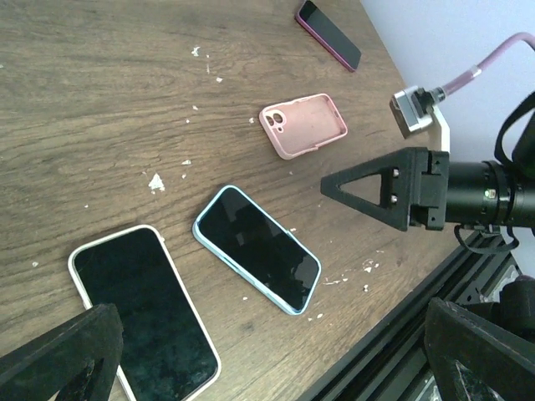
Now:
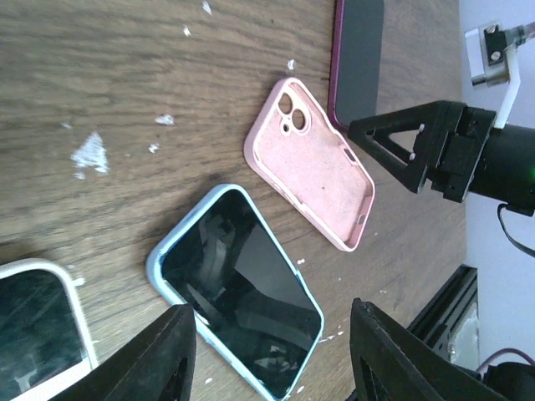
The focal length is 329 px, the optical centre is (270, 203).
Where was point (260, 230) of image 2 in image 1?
[253, 208]
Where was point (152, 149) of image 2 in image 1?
[183, 177]
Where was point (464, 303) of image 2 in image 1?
[494, 267]
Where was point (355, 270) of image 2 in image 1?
[344, 235]
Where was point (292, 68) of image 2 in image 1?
[252, 122]
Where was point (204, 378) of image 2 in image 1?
[241, 296]
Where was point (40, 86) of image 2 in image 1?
[131, 159]
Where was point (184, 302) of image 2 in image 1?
[216, 246]
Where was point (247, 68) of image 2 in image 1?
[224, 128]
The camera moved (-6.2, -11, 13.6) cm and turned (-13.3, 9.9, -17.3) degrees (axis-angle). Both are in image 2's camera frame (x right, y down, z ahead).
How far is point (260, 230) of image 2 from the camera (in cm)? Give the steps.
Match in image 1: (253, 208)
Lens distortion: small
Corrected for the turn = (253, 208) rotated by (13.3, -9.9, 17.3) degrees = (205, 116)
Shift in y = 116 - 230 = -114 px
Pixels from centre = 116 - 203 = -87 px
Depth = (focal length * move down - pixels from centre * move ahead) / shift = (329 * (-11) - (-87) * 13.6) / (-114) = (-3619 - (-1183.2)) / (-114) = -2435.8 / (-114) = 21.4 cm
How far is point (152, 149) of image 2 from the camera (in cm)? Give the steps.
Match in image 1: (183, 177)
Lens distortion: small
Corrected for the turn = (183, 177) rotated by (13.3, -9.9, 17.3) degrees = (138, 56)
Shift in y = 56 - 149 = -93 px
Pixels from centre = 56 - 203 = -147 px
Depth = (focal length * move down - pixels from centre * move ahead) / shift = (329 * (-11) - (-147) * 13.6) / (-93) = (-3619 - (-1999.2)) / (-93) = -1619.8 / (-93) = 17.4 cm
